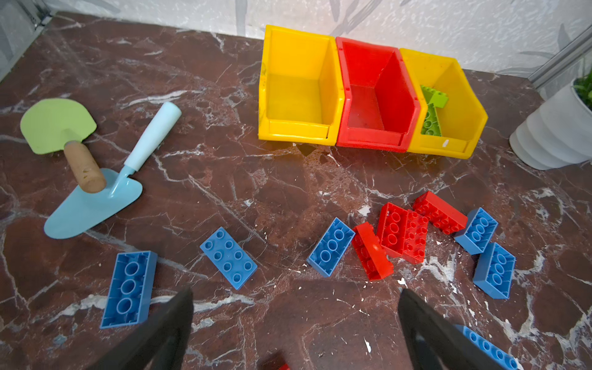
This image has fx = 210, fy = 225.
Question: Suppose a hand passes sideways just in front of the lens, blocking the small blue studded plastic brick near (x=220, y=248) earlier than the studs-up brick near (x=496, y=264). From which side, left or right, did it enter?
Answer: left

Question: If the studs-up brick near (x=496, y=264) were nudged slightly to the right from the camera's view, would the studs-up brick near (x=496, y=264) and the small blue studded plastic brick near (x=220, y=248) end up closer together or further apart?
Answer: further apart

